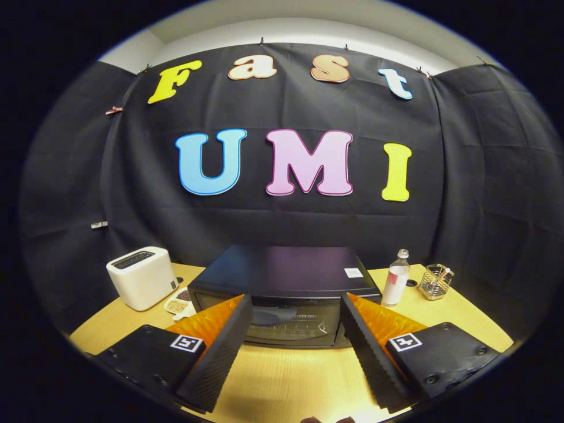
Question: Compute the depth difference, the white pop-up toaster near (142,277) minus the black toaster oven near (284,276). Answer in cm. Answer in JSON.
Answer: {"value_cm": 7.2}

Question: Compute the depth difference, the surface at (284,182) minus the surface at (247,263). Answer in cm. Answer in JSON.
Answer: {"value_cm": 38.3}

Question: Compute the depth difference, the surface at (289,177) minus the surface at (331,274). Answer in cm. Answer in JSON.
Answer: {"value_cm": 44.2}

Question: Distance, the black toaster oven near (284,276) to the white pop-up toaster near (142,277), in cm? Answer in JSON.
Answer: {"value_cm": 39.8}

